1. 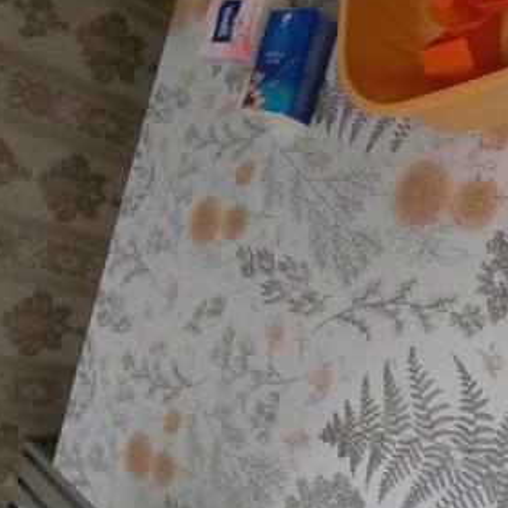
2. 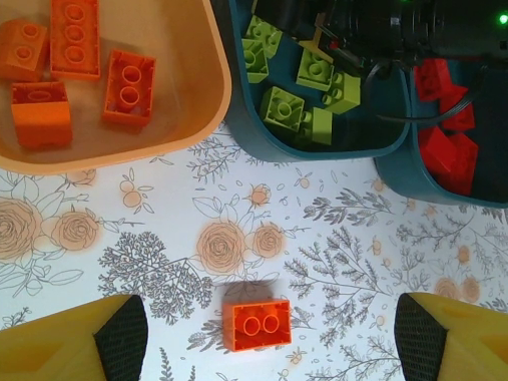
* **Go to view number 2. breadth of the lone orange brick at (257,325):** 0.033 m.
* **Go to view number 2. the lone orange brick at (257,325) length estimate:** 0.052 m.
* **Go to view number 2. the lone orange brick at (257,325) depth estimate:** 0.287 m.
